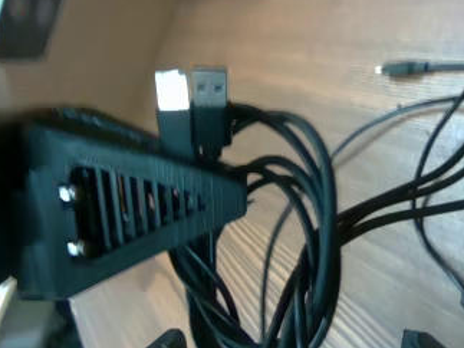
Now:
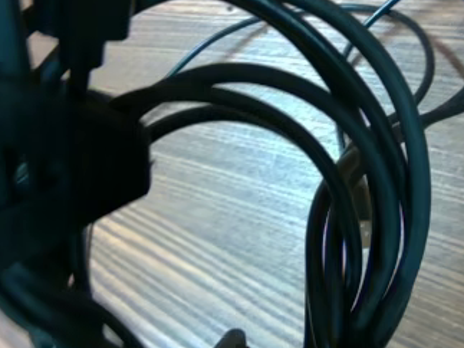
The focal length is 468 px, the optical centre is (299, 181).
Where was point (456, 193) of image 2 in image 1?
out of view
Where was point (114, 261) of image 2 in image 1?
hidden
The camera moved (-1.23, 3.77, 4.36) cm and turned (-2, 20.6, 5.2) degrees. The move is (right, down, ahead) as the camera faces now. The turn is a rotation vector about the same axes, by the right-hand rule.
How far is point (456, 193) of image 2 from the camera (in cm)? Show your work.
Same point in image 1: out of view, so can't triangulate
Depth by eye ≈ 18.5 cm
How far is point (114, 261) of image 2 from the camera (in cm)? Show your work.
Same point in image 1: hidden, so can't triangulate
Depth by eye ≈ 27.8 cm
